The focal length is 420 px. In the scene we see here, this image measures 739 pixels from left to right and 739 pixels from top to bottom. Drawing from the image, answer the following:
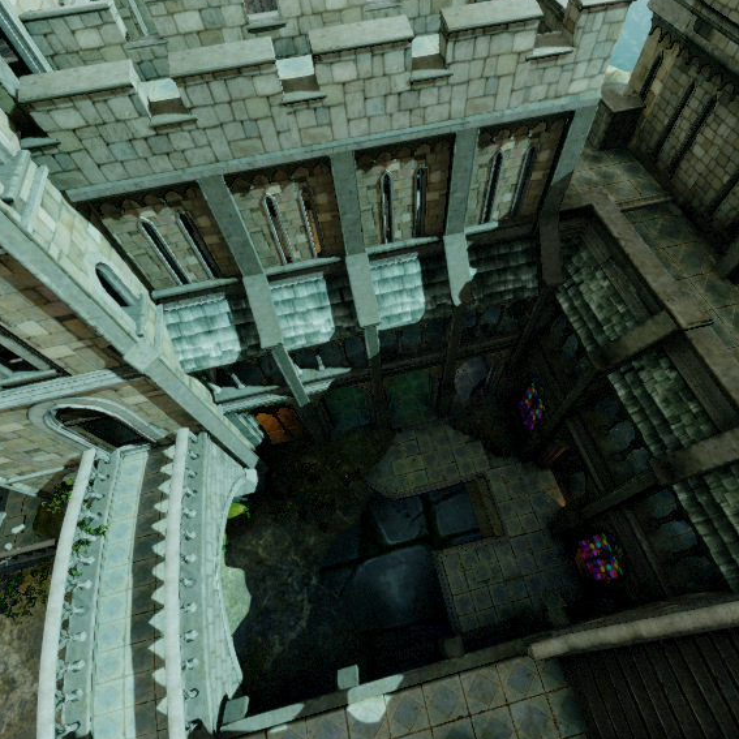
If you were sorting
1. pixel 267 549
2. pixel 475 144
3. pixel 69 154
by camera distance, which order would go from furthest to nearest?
pixel 267 549
pixel 475 144
pixel 69 154

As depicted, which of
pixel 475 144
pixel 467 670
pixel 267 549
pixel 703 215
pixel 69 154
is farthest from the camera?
pixel 267 549

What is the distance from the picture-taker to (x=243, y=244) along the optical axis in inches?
466

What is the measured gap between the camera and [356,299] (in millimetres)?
13445

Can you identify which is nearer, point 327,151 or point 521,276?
point 327,151

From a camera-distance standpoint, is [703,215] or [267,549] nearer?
[703,215]

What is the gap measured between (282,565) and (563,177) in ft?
61.9

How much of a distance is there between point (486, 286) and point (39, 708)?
55.7ft

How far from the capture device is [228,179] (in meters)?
10.3

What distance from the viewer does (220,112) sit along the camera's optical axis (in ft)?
29.2

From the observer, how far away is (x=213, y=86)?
846 centimetres

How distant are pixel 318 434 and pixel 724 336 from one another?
1581 centimetres

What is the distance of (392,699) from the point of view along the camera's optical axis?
1138cm

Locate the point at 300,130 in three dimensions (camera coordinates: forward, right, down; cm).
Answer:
(953, -155, -544)

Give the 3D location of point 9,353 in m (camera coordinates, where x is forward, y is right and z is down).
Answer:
(13.11, -10.87, -0.49)

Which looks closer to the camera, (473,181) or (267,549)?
(473,181)

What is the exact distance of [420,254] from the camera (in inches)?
546

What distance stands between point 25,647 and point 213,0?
80.1 feet

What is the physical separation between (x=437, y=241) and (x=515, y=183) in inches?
112

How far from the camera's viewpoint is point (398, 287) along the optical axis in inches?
554

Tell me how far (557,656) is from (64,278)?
15.4m

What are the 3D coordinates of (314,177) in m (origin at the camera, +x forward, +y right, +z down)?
(10.83, -1.39, -4.97)

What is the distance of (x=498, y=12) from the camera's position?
8.47 meters
